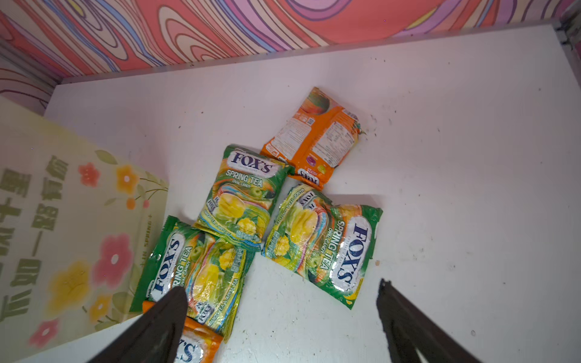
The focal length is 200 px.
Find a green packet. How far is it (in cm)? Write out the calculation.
Position in the image: (321, 237)
Edge pixels: (274, 223), (369, 260)
Apparent size = sqrt((369 - 274)^2 + (260 - 223)^2) = 102 px
True size: about 14.1 cm
Depth = focal length * true size / apparent size = 200 * 14.1 / 102 = 27.6 cm
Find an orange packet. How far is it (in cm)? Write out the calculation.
Position in the image: (313, 142)
Edge pixels: (293, 166), (339, 104)
Apparent size = sqrt((339 - 293)^2 + (166 - 104)^2) = 77 px
True size: about 12.4 cm
Depth = focal length * true size / apparent size = 200 * 12.4 / 77 = 32.2 cm
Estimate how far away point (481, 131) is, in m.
0.321
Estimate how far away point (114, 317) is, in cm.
27.4
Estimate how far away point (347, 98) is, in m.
0.383
